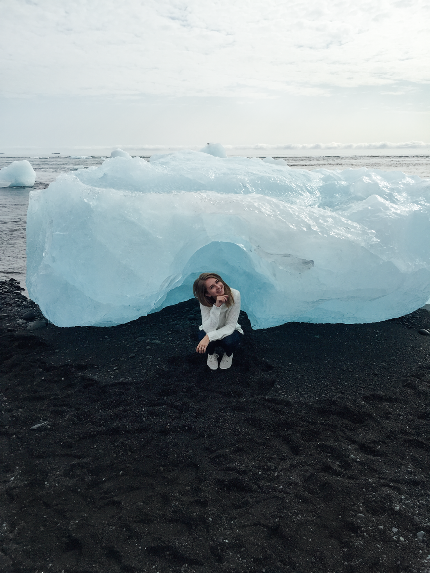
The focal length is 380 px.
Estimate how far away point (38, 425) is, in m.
2.703
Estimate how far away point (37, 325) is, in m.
4.160
